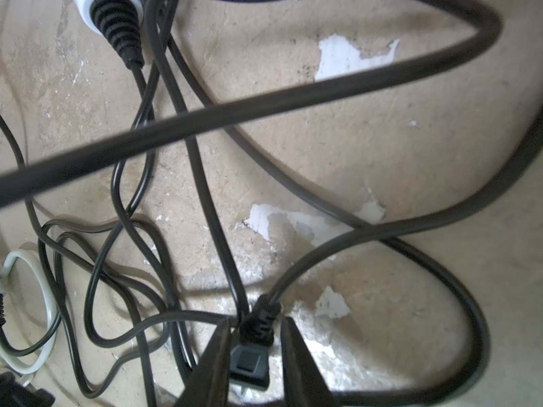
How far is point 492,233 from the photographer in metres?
0.085

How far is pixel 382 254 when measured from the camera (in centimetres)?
9.7

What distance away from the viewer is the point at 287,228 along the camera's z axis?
112 millimetres

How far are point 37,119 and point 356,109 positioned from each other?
0.274 metres

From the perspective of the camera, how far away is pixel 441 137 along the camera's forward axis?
0.088m

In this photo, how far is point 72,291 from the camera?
191 millimetres

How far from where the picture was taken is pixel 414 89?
9.0 cm

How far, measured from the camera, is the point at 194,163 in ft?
0.411

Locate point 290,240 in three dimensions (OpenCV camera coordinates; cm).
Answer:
(0.9, 1.6, 11.2)

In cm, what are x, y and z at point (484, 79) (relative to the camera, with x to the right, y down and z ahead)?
(7.1, -3.9, 8.3)

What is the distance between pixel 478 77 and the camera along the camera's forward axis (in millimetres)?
83

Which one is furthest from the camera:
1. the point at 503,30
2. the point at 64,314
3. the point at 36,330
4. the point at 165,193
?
the point at 36,330

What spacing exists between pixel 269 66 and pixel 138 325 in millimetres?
160

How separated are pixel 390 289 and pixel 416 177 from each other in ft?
0.140

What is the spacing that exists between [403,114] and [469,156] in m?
0.026

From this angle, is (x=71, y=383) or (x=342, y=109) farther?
(x=71, y=383)

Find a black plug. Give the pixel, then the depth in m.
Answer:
[250,363], 0.104 m

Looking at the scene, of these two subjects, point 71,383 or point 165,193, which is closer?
point 165,193
